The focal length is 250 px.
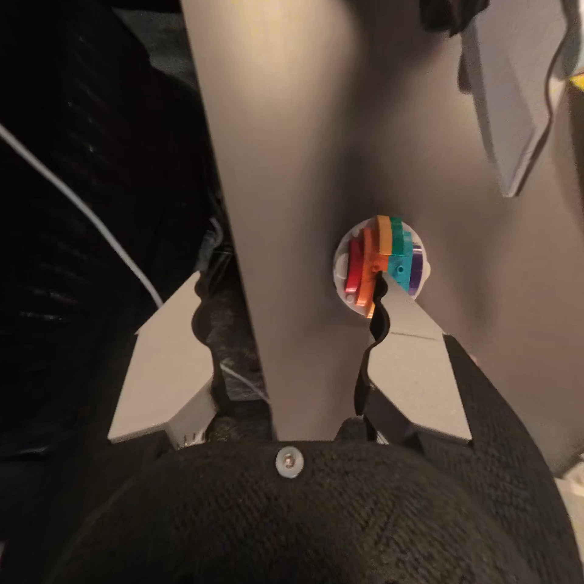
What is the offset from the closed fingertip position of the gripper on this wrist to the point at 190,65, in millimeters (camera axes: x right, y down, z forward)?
(-101, -213, 92)

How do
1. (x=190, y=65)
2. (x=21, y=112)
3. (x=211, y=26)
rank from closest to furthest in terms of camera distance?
1. (x=21, y=112)
2. (x=211, y=26)
3. (x=190, y=65)

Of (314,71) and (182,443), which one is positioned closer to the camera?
(182,443)

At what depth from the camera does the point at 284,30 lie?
5.34 inches

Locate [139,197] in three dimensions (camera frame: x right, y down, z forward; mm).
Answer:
(-100, -62, 160)

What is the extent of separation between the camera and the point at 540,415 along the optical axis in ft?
0.63

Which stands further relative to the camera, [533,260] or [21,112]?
[533,260]

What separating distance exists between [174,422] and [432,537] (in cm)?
5.7

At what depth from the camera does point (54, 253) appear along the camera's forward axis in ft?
0.41

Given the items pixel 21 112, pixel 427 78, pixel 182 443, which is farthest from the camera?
pixel 427 78

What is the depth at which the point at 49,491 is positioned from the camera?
0.05 metres

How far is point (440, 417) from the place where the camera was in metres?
0.06

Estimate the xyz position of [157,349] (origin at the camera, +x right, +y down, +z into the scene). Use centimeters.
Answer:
(-4.5, 1.9, 8.2)

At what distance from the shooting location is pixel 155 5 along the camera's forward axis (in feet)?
0.78

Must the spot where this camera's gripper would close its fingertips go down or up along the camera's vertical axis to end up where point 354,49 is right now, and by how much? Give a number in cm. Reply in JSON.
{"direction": "up", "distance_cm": 12.8}

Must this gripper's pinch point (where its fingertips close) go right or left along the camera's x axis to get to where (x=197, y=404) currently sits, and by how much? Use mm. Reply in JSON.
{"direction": "left", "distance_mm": 25}

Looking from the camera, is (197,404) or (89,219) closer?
(197,404)

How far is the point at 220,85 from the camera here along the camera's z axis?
13.4cm

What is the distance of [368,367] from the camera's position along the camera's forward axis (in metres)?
0.07

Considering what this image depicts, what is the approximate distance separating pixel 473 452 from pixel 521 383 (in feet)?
0.63

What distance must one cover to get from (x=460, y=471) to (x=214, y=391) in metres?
0.06

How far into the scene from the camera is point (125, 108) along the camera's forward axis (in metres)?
0.15

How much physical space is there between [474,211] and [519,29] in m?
0.11

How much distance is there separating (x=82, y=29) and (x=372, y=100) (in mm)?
160

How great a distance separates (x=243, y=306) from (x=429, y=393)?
254 mm

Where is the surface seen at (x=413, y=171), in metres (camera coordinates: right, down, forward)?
(0.077, -0.077, 0.156)

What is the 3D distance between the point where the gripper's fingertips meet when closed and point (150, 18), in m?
0.33
